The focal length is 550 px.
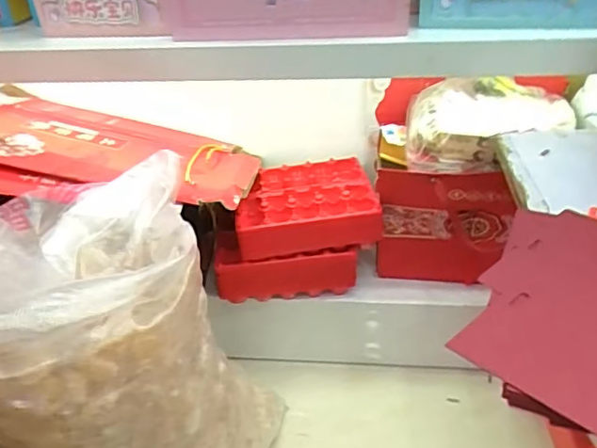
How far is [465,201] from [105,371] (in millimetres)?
585

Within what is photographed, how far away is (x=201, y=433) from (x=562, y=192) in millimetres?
514

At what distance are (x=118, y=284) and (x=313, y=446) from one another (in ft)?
1.587

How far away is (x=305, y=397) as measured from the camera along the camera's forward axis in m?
0.971

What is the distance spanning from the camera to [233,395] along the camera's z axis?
0.759 meters

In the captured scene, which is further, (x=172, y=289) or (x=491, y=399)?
(x=491, y=399)

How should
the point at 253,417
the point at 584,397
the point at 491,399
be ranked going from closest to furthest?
the point at 584,397, the point at 253,417, the point at 491,399

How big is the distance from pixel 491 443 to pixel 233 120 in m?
0.694

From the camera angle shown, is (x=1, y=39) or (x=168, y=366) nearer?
(x=168, y=366)

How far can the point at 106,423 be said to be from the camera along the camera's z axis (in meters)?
0.581

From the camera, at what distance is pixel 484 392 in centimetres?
95.3

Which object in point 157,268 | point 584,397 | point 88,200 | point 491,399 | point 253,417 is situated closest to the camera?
point 584,397

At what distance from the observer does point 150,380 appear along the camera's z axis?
60.0 cm

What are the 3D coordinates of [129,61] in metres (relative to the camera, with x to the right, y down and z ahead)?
(-0.242, -0.233, 0.782)

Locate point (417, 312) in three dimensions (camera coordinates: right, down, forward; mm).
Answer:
(211, 156, 968)

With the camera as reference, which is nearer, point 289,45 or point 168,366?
point 168,366

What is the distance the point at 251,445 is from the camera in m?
0.764

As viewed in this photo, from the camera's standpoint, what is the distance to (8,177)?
77.6cm

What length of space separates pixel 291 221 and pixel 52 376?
1.436ft

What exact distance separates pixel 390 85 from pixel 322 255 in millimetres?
323

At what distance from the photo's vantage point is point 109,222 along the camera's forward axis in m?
0.679

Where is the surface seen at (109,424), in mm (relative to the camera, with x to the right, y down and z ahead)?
(-201, 215, 583)

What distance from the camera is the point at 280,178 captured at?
1041mm
